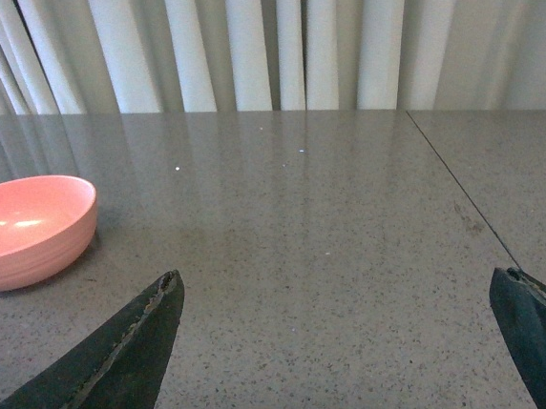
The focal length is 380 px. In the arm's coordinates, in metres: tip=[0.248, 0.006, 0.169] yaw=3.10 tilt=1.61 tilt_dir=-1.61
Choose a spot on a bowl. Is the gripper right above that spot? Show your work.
Bowl: pixel (42, 216)
Where the gripper would land: below the picture
Error right in the picture ≈ -0.270 m
Error up in the picture ≈ 0.249 m
Picture right, in the arm's axes = (cos(yaw), sin(yaw)) = (cos(3.10), sin(3.10)) = (-0.999, 0.042)
Picture up, in the arm's axes = (-sin(yaw), cos(yaw)) = (-0.042, -0.999)
Move = error right × picture right + error up × picture up = -0.270 × (-0.999, 0.042) + 0.249 × (-0.042, -0.999) = (0.259, -0.260) m
Goal = tip + move = (0.248, 0.006) + (0.259, -0.260) = (0.507, -0.254) m
Distance to move = √(0.259² + (-0.260)²) = 0.367 m
Lined up (within 0.02 m)? 0.367 ≥ 0.02, so no
